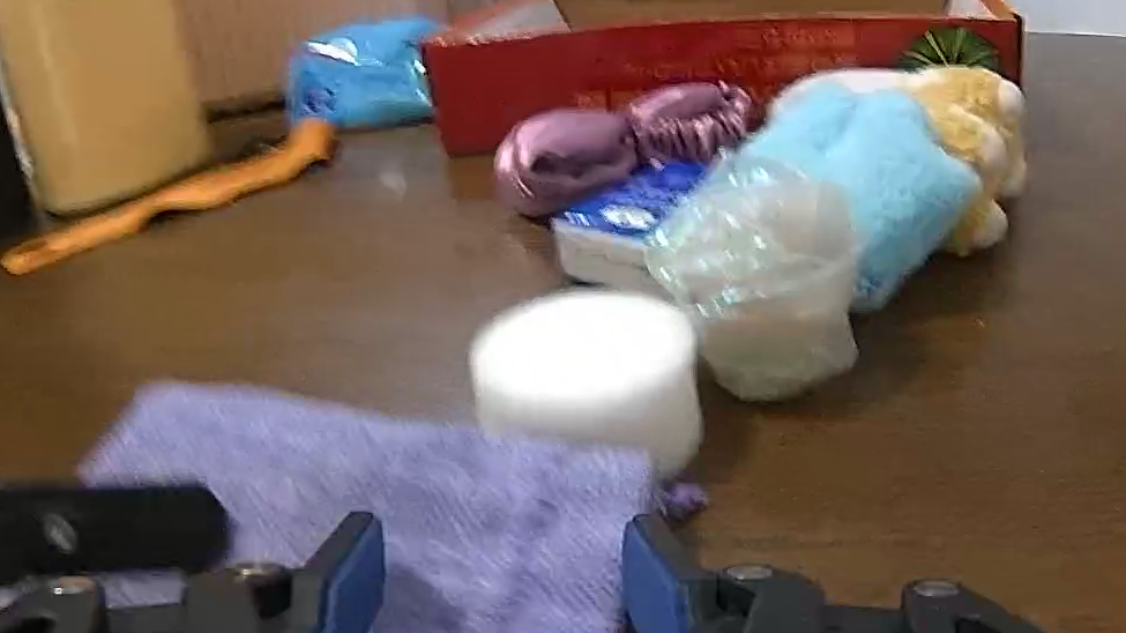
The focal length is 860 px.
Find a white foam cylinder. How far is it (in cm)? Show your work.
Position in the image: (590, 375)
Endpoints: (475, 338), (699, 400)
Size in pixels = √((699 − 475)² + (400 − 338)²) = 232 px
Physical size ≈ 6.1 cm
Depth = focal length × physical size / size in pixels = 860 × 6.1 / 232 = 22.6 cm
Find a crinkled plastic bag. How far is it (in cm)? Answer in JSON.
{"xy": [769, 295], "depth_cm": 21.4}
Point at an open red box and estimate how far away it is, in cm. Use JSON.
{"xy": [723, 52], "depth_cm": 40.0}
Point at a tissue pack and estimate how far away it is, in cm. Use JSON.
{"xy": [619, 214], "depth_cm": 30.5}
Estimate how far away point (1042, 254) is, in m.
0.28
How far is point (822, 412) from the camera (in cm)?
22.7
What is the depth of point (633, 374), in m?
0.20
